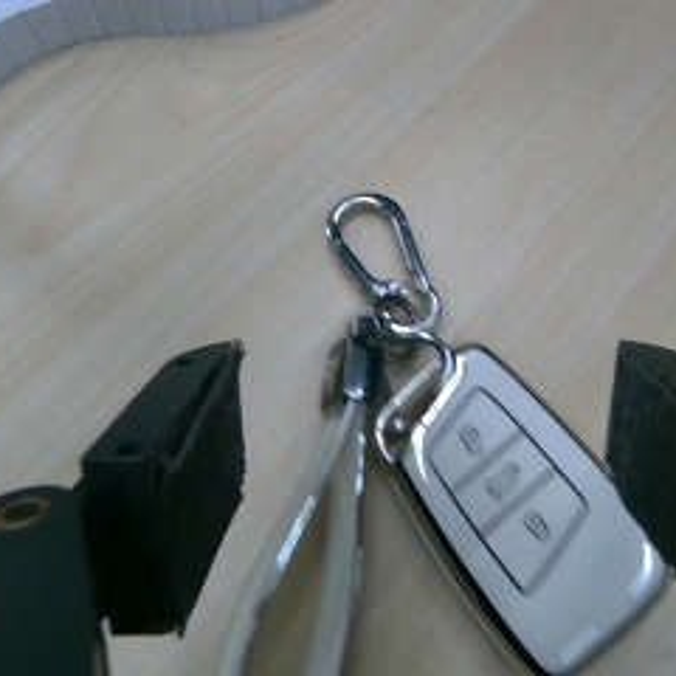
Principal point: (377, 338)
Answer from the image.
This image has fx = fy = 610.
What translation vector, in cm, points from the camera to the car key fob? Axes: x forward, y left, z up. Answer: 12.3, -3.5, -4.5
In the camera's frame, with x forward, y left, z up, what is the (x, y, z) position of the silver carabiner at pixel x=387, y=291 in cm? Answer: 16.0, -0.2, 1.2
